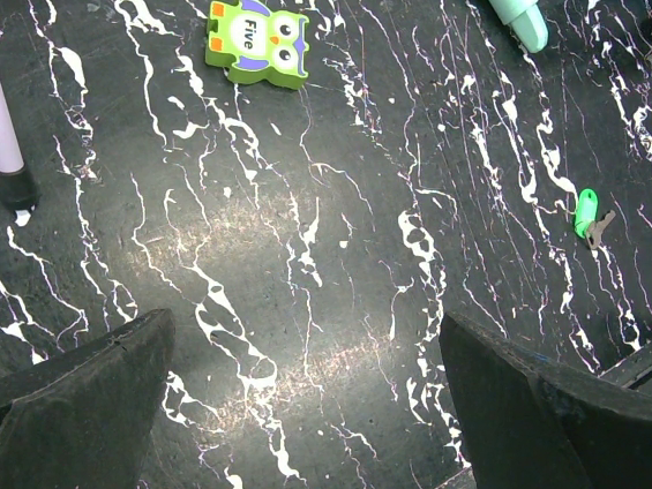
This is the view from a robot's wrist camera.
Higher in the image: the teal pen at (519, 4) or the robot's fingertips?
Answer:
The teal pen at (519, 4).
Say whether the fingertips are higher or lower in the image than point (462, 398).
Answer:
Higher.
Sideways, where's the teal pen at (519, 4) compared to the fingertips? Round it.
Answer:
7 inches to the right.
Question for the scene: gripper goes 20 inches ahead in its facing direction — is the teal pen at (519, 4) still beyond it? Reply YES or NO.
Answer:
NO.
